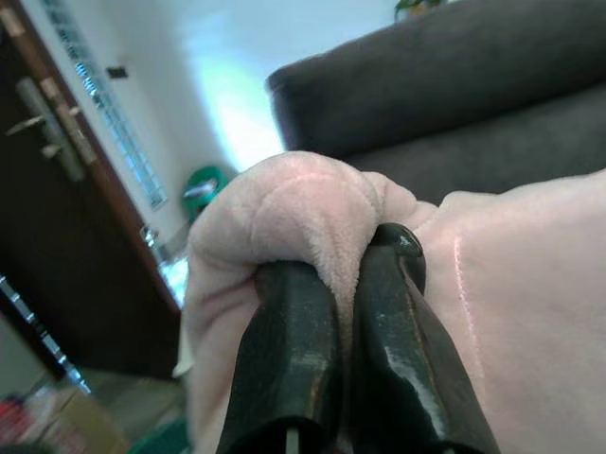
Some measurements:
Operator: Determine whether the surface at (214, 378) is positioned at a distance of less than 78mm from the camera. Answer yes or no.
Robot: no
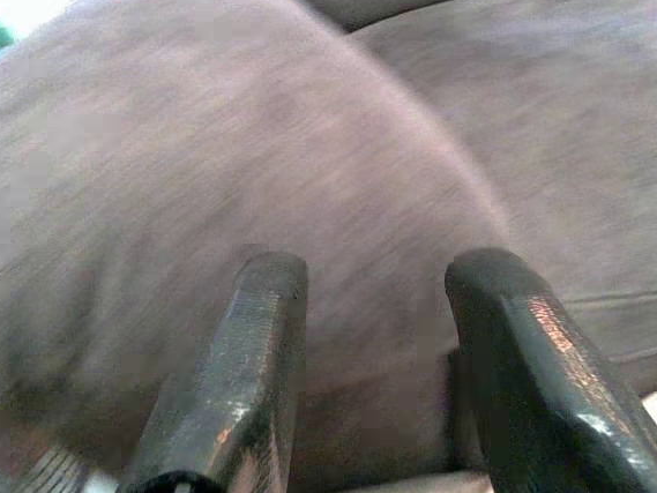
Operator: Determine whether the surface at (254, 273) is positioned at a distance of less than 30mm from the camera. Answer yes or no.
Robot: no
